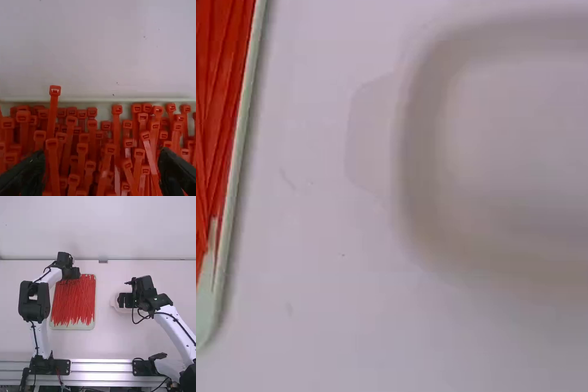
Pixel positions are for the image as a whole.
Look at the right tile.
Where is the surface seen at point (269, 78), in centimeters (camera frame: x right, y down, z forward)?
(-8.1, -7.8, 30.6)

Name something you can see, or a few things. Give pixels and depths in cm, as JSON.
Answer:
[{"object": "dish", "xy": [587, 150], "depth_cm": 24.8}]

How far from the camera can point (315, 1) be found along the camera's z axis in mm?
298

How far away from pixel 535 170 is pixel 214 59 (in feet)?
0.720

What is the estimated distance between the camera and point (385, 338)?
0.282 metres

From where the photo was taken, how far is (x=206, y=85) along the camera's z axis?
31.1cm

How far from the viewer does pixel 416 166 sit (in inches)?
10.17

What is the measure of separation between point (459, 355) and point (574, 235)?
0.303 feet

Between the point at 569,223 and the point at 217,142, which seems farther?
the point at 217,142

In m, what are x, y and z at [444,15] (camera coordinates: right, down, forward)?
(0.031, -0.108, 0.274)

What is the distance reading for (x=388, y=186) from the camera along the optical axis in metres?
0.240

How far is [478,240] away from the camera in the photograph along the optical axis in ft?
0.867

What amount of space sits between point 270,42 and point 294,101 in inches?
1.75

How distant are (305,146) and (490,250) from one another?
0.431 feet

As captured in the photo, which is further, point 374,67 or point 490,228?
point 374,67

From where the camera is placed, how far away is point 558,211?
0.252 m

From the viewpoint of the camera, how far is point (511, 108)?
260 millimetres

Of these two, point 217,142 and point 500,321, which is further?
point 217,142
